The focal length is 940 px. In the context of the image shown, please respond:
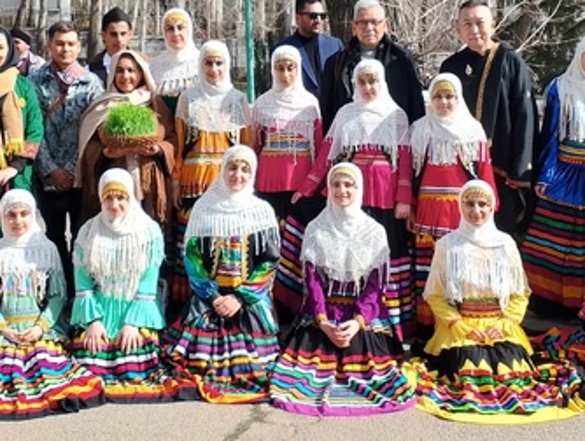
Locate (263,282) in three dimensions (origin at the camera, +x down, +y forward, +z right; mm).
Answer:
(308, 4791, -146)

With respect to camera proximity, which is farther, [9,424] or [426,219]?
[426,219]

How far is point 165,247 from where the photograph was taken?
523 centimetres

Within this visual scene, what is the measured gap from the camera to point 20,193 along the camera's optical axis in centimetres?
465

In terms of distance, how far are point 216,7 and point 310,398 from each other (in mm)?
28034

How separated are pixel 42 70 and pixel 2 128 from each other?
633 mm

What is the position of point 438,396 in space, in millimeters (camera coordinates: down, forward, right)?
(787, 4368, 658)

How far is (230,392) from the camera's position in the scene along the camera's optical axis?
443 cm

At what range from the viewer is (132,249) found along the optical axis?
4.66 m

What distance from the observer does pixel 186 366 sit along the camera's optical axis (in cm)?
465

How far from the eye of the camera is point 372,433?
13.3ft

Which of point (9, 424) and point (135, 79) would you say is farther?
point (135, 79)

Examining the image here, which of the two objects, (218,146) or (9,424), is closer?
(9,424)

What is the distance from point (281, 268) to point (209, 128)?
865 millimetres

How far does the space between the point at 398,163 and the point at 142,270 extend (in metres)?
1.45

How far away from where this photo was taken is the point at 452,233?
4.63 metres

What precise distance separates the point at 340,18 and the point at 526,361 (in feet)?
15.1

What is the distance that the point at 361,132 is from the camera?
4925 millimetres

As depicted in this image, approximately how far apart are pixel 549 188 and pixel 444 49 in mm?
4516

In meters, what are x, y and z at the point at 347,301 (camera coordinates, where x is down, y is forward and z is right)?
(0.40, 4.73, 0.27)

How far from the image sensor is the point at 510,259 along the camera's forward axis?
455 centimetres
